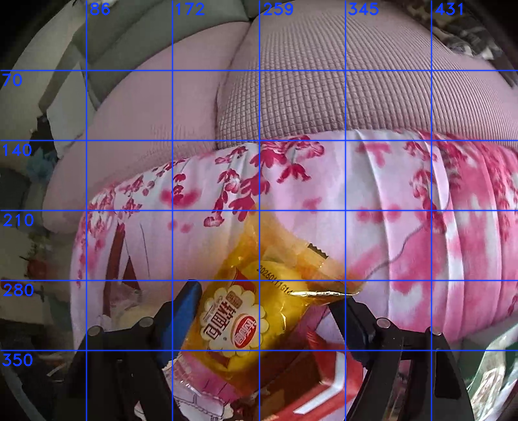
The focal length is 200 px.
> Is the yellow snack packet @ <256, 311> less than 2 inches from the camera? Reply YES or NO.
NO
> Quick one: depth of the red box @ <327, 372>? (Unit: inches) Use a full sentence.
From where the picture was taken, the red box @ <327, 372> is about 2.7 inches away.
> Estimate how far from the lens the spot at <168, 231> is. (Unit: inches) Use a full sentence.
The range from the camera to the spot at <168, 231> is 6.3 inches.
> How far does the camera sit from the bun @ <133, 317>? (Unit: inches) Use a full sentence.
Measured from the camera, the bun @ <133, 317> is 4.4 inches away.
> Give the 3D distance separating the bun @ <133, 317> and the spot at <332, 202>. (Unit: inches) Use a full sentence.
From the bun @ <133, 317> to the spot at <332, 202> it is 6.4 inches.
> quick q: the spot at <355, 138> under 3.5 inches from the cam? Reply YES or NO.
NO
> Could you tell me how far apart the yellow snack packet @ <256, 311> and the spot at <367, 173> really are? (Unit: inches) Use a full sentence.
The real-world distance between the yellow snack packet @ <256, 311> and the spot at <367, 173> is approximately 4.4 inches.
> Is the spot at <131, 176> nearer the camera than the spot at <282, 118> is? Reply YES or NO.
NO
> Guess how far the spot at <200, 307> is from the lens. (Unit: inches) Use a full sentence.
The z-distance from the camera to the spot at <200, 307> is 4.1 inches.
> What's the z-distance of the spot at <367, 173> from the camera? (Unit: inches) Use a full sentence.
Seen from the camera, the spot at <367, 173> lies at a depth of 4.7 inches.
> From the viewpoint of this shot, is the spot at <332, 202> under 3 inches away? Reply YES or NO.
NO
